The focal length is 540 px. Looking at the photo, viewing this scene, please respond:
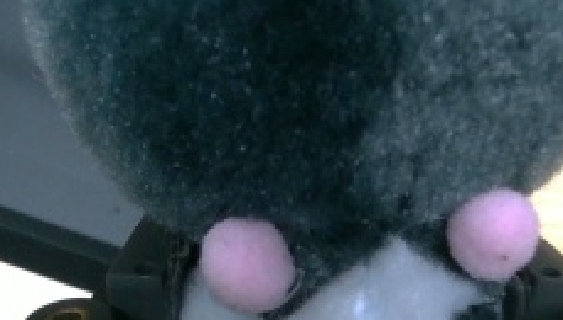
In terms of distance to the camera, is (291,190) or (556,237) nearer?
(291,190)

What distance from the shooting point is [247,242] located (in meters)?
0.064

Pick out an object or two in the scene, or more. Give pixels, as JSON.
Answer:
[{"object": "plush toy", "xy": [335, 62]}]

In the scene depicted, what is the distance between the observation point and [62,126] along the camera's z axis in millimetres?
209

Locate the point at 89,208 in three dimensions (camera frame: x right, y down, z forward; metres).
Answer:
(-0.076, 0.019, 0.210)

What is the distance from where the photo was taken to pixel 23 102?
0.208 meters

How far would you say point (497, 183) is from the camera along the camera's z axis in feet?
0.220

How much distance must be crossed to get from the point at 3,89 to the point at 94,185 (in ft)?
0.165

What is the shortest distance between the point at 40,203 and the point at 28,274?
30 millimetres

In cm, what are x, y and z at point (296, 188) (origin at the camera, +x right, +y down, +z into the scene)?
(0.2, 0.3, 6.3)

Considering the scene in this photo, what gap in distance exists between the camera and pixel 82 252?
0.211m

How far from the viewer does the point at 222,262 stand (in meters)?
0.064

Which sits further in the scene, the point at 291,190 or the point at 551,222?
the point at 551,222

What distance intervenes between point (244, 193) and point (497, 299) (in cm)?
4.0

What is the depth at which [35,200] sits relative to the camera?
21.1 cm

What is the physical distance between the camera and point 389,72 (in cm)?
5.8

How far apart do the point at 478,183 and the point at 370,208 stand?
0.55 inches
